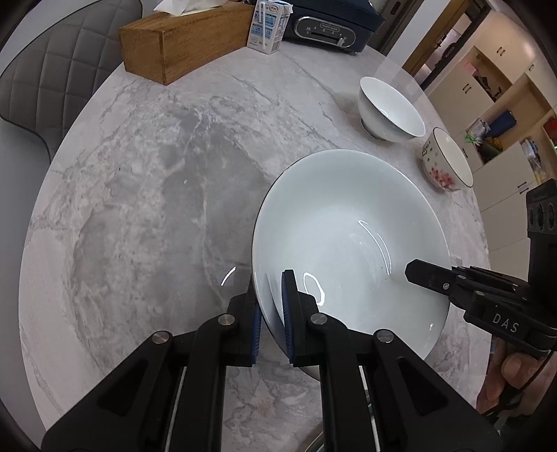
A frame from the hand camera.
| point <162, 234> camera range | 187mm |
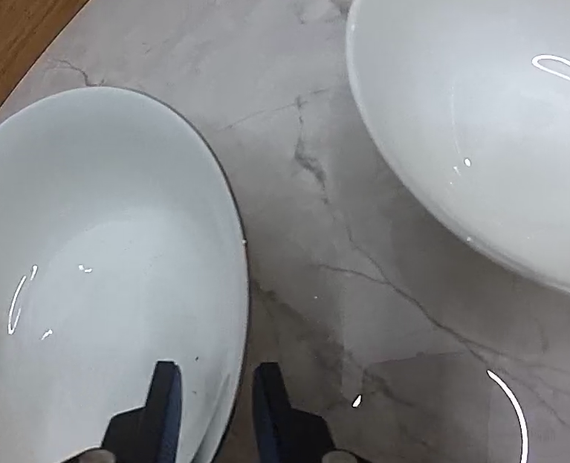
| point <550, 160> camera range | 146mm |
